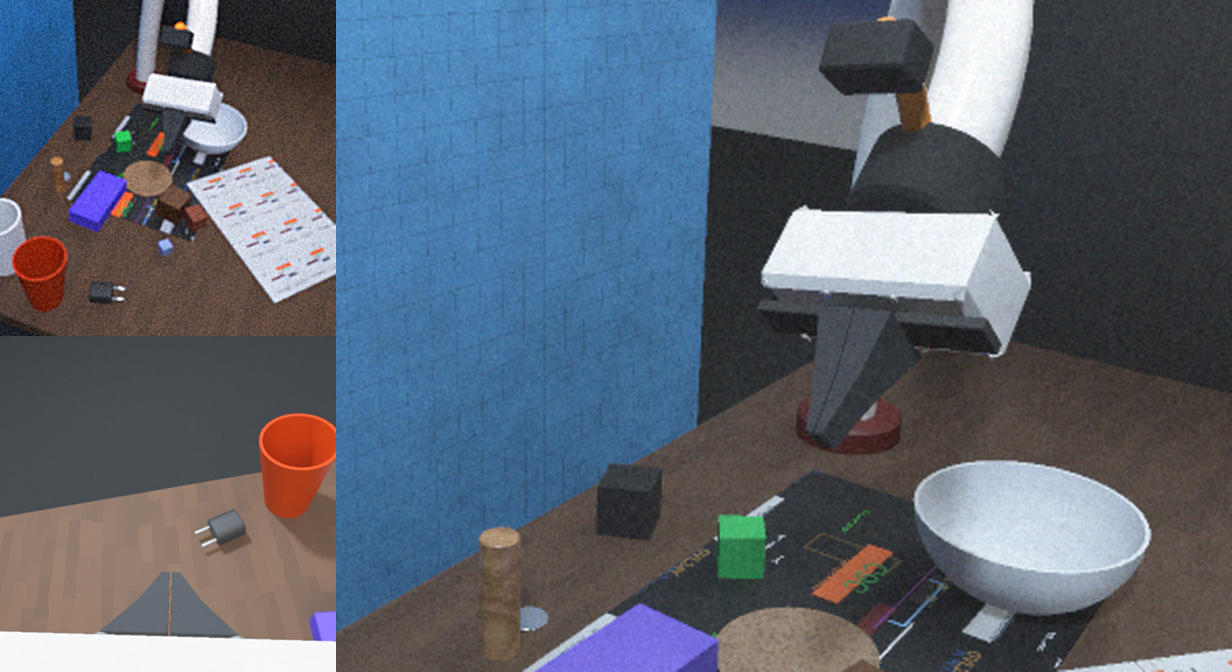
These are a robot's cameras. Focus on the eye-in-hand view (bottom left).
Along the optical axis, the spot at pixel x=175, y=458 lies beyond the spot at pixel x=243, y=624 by 1015 mm.
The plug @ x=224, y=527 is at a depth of 372 mm.
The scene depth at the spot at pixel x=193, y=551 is 390 mm.
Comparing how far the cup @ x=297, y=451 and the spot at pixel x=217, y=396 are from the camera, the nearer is the cup @ x=297, y=451.
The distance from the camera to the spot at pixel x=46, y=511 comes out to 465 mm.
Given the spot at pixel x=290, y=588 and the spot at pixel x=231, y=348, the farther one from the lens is the spot at pixel x=231, y=348.
